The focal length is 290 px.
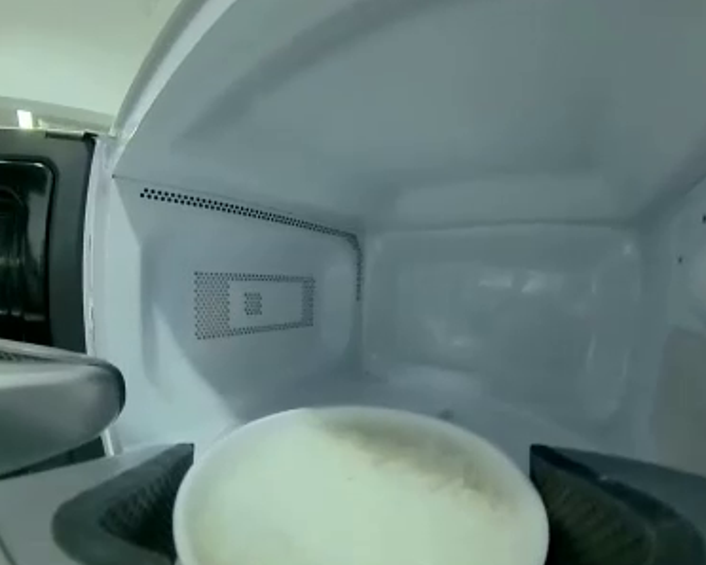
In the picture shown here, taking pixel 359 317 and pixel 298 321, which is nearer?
pixel 298 321

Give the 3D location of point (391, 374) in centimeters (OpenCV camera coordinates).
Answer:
(4.5, 10.5, 31.3)

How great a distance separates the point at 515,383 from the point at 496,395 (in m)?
0.022

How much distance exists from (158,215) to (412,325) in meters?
0.249

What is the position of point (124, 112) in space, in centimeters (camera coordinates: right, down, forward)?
(-12.0, -9.4, 11.9)

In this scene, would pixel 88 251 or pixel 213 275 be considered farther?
pixel 213 275

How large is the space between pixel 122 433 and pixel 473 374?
11.51 inches

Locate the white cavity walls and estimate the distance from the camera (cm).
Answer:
(507, 291), 23.9 cm

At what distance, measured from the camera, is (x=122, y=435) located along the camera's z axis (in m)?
0.139

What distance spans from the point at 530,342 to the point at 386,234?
181 millimetres

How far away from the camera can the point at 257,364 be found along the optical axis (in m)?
0.246

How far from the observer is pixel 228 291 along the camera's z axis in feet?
0.749

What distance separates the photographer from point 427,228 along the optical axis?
282 mm

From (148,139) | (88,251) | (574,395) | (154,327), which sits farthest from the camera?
(574,395)

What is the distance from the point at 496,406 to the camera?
23.7cm

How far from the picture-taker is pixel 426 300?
0.954 feet

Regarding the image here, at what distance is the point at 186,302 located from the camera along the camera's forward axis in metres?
0.198

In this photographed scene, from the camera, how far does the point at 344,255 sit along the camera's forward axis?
314 mm
